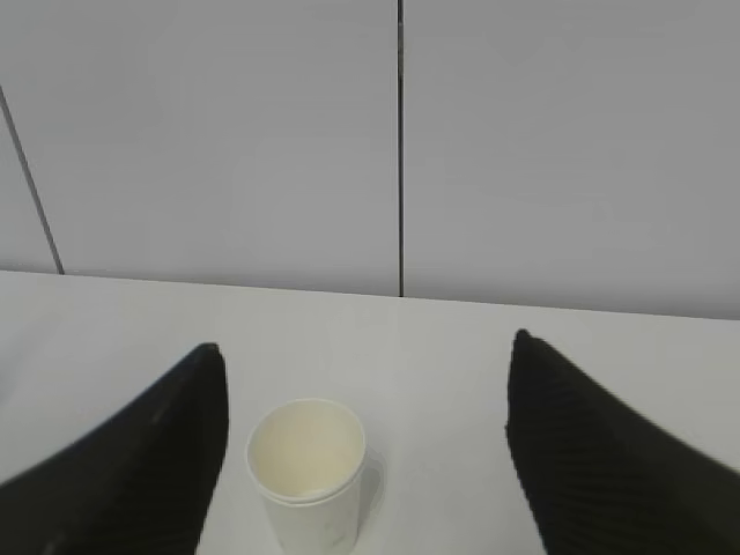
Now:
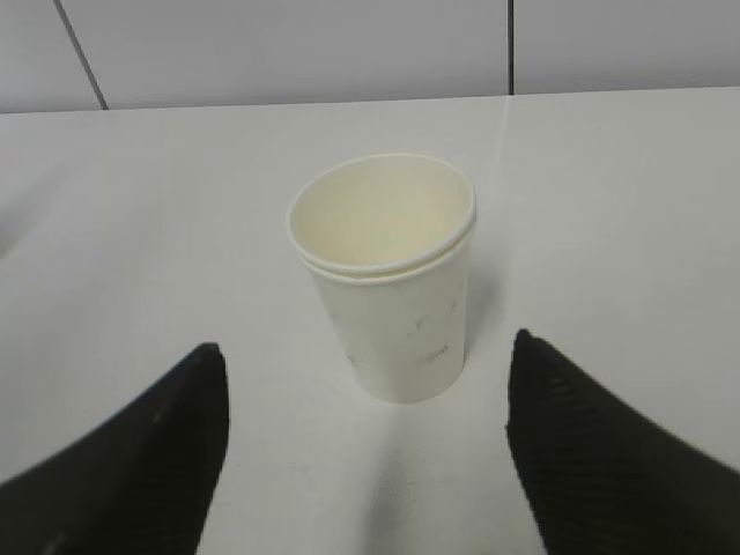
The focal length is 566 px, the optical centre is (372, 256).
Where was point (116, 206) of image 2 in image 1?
[81, 382]
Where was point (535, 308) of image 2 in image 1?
[406, 495]
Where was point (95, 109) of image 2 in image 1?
[56, 273]
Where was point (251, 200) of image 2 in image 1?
hidden
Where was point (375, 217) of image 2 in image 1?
[301, 440]
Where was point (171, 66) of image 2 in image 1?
[130, 248]
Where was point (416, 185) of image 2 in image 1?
[330, 422]
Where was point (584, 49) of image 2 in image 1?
[452, 274]
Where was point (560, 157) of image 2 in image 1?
[431, 363]
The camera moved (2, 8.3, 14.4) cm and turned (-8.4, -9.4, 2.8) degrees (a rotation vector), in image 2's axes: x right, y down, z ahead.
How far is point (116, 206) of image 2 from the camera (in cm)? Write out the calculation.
Match in image 1: (81, 382)
Lens distortion: small
With the camera's turn undone = (81, 382) rotated by (8.4, 9.4, -2.8) degrees = (199, 302)
Disparity in y = 302 - 206 = 96 px
Pixels from centre = 302 - 256 = 46 px
Depth = (focal length * move down - pixels from centre * move ahead) / disparity = (566 * 8.3 - 46 * 14.4) / 96 = (4697.8 - 662.4) / 96 = 4035.4 / 96 = 42.0 cm
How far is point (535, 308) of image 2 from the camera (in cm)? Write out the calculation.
Match in image 1: (406, 495)
Lens distortion: small
With the camera's turn undone = (406, 495) rotated by (8.4, 9.4, -2.8) degrees = (507, 403)
Disparity in y = 403 - 308 = 95 px
Pixels from centre = 403 - 256 = 147 px
Depth = (focal length * move down - pixels from centre * move ahead) / disparity = (566 * 8.3 - 147 * 14.4) / 95 = (4697.8 - 2116.8) / 95 = 2581 / 95 = 27.2 cm
